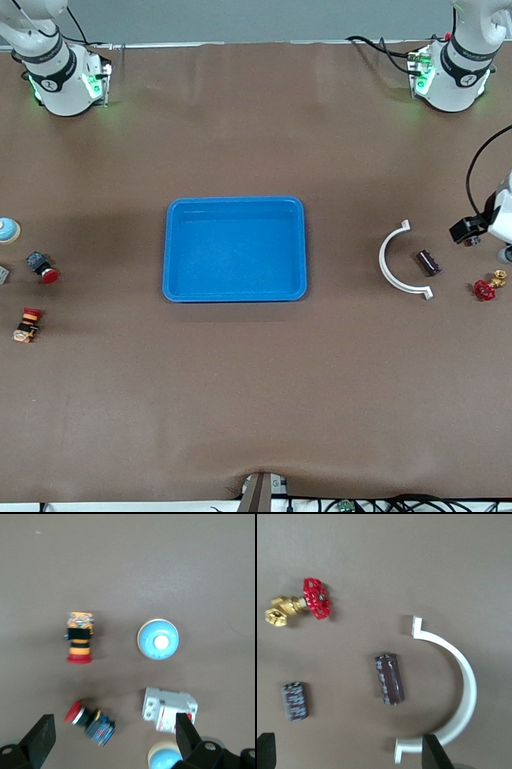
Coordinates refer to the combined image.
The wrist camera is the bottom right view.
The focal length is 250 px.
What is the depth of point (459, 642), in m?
0.328
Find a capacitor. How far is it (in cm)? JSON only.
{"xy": [389, 677], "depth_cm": 32.2}
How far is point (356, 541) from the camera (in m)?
0.309
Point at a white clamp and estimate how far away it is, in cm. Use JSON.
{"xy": [469, 690], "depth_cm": 32.0}
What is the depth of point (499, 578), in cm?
30.8
